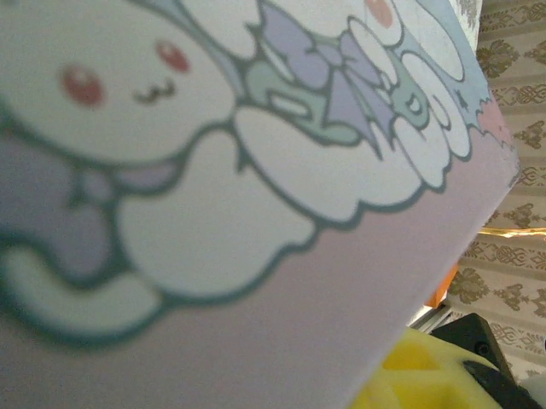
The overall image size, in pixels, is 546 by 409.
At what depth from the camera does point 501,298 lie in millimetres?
585

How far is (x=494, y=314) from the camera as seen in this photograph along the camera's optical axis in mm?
591

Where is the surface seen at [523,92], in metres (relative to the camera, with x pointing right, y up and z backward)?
(0.433, 0.197, -0.575)

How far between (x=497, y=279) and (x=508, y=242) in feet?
0.23

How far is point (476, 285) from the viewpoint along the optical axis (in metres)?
0.61

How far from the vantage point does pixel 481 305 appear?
1.980 feet

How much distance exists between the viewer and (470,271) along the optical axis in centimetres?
61.7

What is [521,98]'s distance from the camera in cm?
57.6

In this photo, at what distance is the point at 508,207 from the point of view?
1.915ft

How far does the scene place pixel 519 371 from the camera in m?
0.57

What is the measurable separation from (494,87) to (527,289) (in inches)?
14.32

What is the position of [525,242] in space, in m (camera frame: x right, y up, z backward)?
(0.430, -0.064, -0.566)

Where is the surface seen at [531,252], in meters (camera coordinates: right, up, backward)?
(0.436, -0.081, -0.560)

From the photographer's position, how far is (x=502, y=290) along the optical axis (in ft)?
1.92

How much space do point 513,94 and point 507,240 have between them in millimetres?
261

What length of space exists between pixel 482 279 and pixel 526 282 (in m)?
0.07
